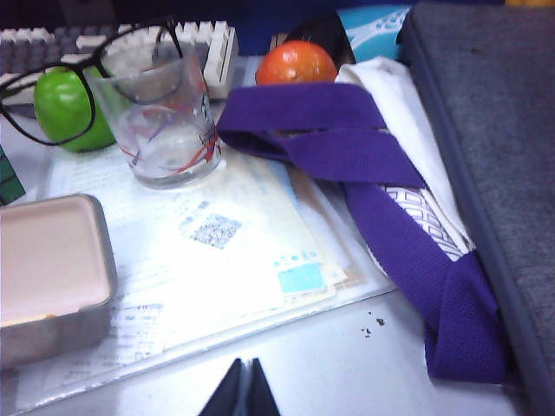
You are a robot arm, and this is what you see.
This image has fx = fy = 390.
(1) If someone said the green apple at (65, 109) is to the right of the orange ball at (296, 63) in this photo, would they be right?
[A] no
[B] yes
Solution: A
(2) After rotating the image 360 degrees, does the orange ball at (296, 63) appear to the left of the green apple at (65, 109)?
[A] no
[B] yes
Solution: A
